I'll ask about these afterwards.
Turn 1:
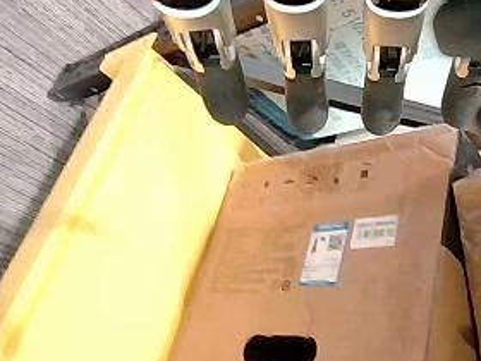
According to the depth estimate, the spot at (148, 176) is 53.2 centimetres from the camera.
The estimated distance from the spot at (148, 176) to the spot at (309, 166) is 15.5 centimetres.
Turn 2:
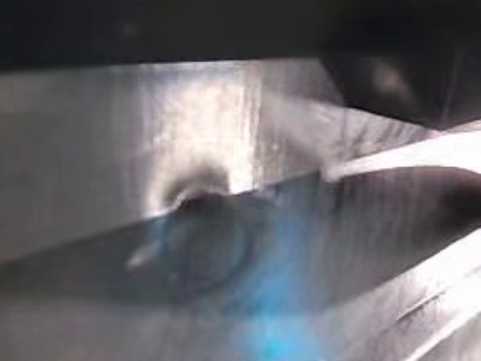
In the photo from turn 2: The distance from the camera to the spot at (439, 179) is 9.0 centimetres.
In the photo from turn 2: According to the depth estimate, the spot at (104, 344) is 6.7 centimetres from the camera.
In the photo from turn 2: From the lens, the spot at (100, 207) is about 6.9 centimetres away.
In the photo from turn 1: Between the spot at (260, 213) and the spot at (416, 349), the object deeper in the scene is the spot at (260, 213).
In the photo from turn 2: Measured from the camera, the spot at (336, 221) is 8.0 centimetres away.
